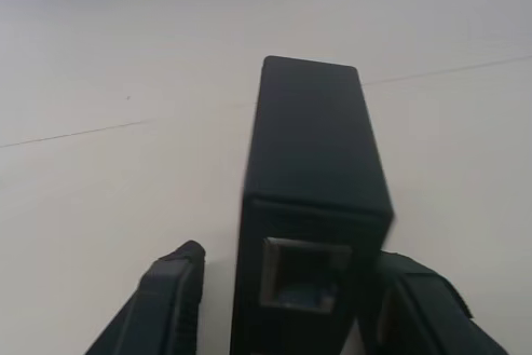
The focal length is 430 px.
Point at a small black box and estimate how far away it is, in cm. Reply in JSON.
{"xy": [309, 255], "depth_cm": 6.7}
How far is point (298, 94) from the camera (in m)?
0.09
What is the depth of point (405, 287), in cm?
7.4
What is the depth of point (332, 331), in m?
0.07
